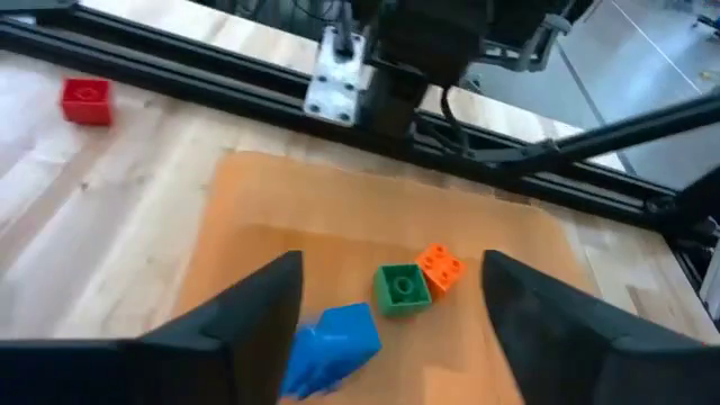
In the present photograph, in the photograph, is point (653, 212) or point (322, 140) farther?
point (653, 212)

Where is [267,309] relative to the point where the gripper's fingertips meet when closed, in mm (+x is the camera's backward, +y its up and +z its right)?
(35, -2, -30)

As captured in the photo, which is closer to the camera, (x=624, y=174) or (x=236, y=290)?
(x=236, y=290)

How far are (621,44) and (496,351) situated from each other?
4672 mm

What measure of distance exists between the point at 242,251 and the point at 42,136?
18.5 centimetres

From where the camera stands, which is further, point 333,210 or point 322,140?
point 322,140

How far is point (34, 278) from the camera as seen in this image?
218 millimetres

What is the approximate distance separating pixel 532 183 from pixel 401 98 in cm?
18.1

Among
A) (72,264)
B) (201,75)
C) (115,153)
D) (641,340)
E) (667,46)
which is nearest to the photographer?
(641,340)

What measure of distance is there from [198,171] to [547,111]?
258.1 centimetres

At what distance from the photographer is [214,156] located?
0.319 metres

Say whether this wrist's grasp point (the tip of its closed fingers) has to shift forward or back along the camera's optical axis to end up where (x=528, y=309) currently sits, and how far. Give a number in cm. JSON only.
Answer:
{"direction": "back", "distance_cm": 2.9}

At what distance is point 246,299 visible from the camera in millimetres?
72

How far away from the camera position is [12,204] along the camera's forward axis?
9.55 inches

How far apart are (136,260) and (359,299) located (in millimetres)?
155

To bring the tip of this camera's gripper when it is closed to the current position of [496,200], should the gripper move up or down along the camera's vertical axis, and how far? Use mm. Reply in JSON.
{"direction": "up", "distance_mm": 23}

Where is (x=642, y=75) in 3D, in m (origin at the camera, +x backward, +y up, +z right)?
(-3.289, 1.185, 2.562)

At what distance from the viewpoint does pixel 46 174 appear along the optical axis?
262 millimetres

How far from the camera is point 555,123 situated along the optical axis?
533mm

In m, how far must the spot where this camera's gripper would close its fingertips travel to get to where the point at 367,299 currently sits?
0.170

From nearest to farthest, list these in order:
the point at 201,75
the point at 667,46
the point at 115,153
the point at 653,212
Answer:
the point at 115,153 < the point at 201,75 < the point at 653,212 < the point at 667,46

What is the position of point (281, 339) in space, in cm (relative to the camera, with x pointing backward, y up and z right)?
(-8.6, -3.2, -1.9)

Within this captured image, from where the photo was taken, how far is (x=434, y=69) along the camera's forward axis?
11.44 inches

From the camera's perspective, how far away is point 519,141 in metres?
0.431

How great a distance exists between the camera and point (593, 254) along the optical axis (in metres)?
0.379

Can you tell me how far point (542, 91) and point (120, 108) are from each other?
9.191ft

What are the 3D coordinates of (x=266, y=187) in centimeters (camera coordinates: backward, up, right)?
(-26.5, 1.3, -7.0)
